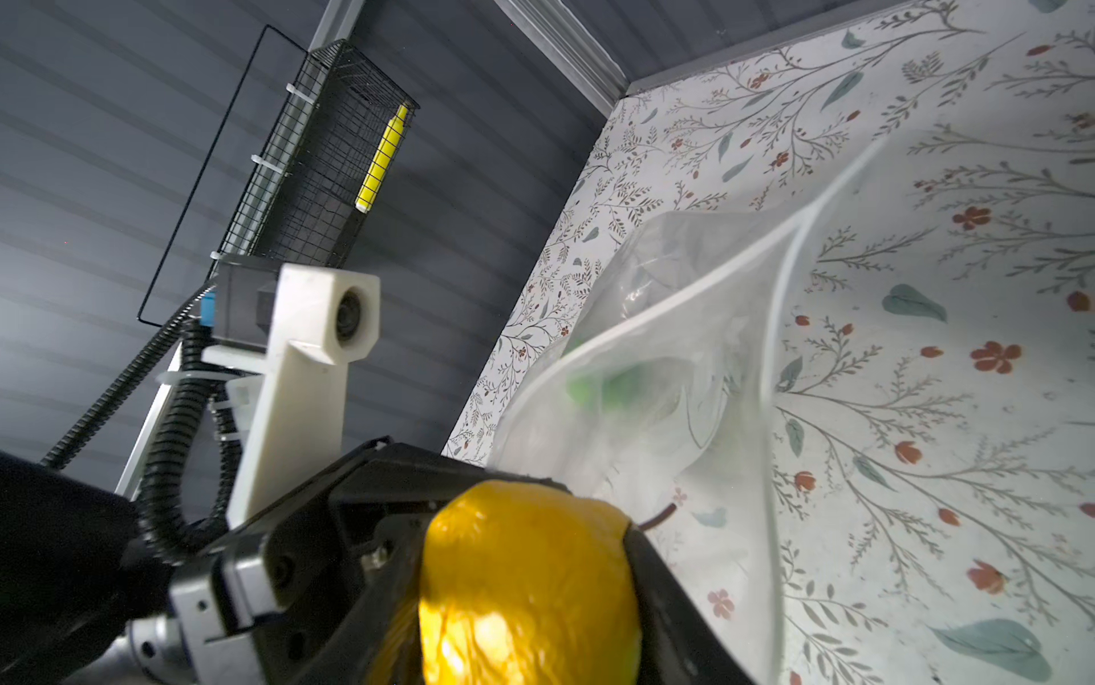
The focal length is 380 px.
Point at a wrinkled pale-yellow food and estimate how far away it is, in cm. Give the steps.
Pixel: (526, 605)
Endpoints: (420, 582), (632, 582)
Size in pixels = 632 - 420 = 212 px
True size ≈ 4.2 cm
Distance = focal length × true size / size in pixels = 380 × 4.2 / 212 = 7.5 cm
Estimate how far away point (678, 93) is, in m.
0.490
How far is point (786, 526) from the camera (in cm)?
24.2
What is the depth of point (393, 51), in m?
0.519
